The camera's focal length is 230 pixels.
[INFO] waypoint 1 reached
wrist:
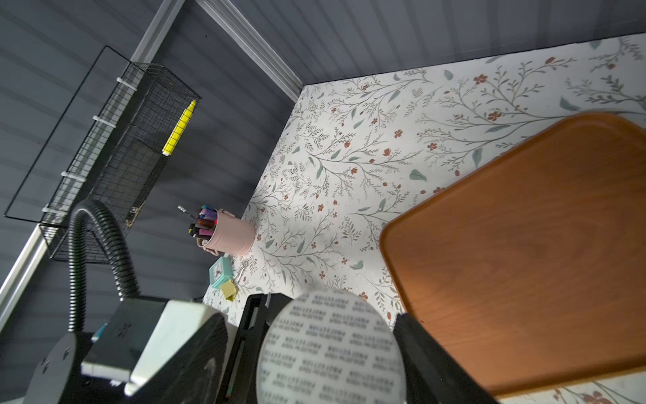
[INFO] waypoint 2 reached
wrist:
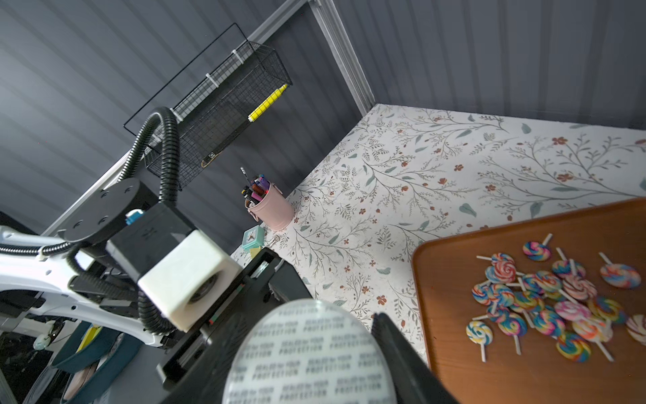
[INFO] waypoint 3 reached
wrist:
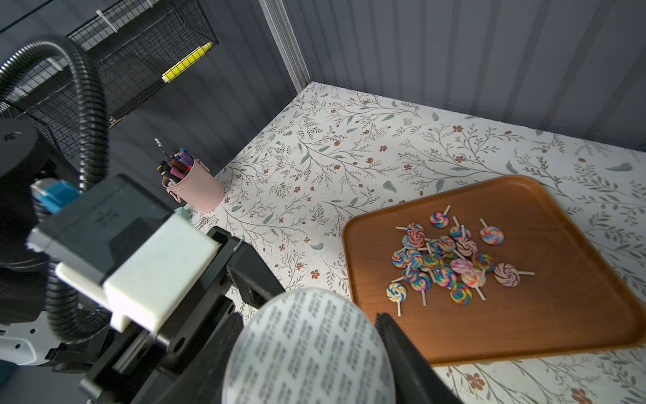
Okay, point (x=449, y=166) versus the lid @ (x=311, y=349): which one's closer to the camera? The lid @ (x=311, y=349).
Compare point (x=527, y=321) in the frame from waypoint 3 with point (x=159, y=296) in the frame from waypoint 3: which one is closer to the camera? Point (x=159, y=296) in the frame from waypoint 3.
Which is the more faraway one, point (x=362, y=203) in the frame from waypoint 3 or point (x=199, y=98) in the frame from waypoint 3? Point (x=199, y=98) in the frame from waypoint 3.
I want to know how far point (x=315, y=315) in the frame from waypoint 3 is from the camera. 7.3 centimetres.
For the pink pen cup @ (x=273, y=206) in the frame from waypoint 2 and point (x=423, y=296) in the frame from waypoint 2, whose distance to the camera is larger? The pink pen cup @ (x=273, y=206) in the frame from waypoint 2.
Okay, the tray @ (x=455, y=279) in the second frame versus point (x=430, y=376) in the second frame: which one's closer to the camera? Point (x=430, y=376) in the second frame.
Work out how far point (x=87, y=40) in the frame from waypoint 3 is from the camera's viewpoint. 43.9 centimetres.
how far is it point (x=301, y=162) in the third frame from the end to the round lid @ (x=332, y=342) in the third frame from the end 54.5 centimetres.
